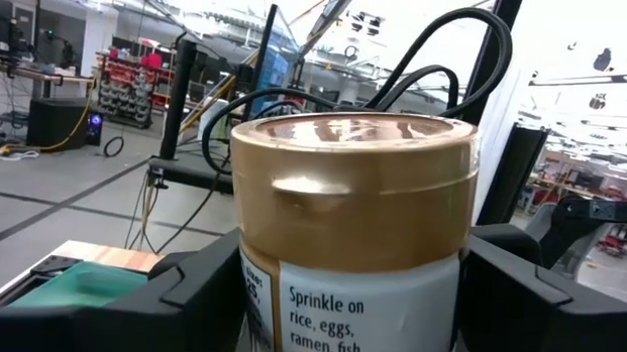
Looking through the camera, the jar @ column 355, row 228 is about 0.06 m away.
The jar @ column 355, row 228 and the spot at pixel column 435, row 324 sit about 0.03 m from each other.
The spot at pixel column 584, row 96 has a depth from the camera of 3.50 m.
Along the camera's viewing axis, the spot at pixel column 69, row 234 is 2.24 m out.
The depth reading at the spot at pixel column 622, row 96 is 3.39 m.
